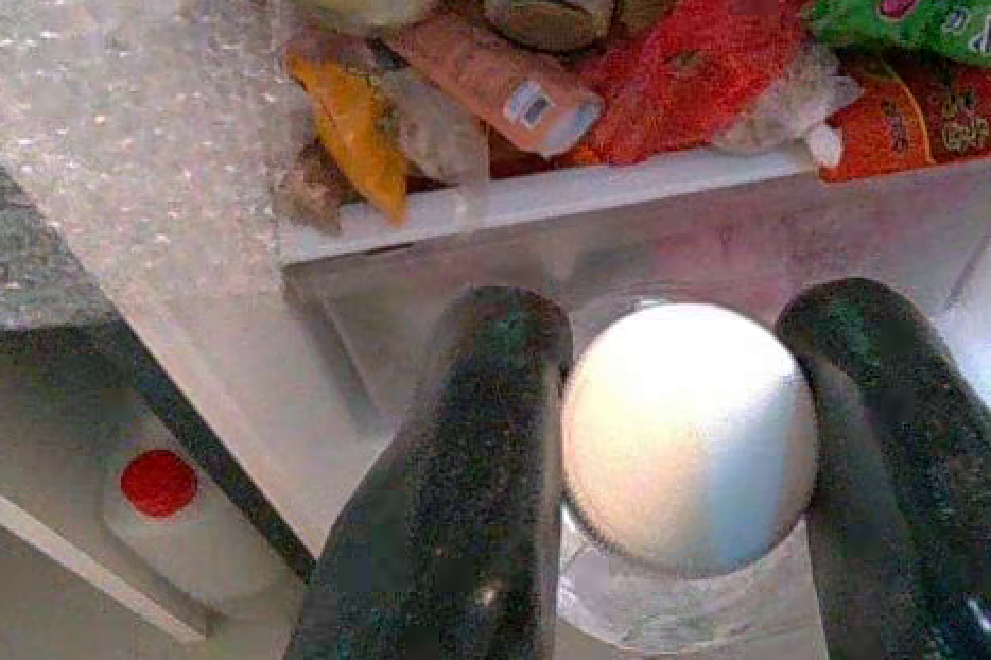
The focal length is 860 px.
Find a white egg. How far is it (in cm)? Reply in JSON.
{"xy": [686, 412], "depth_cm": 8.5}
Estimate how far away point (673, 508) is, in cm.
8.2
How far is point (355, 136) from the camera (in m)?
0.492
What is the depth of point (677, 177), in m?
0.544
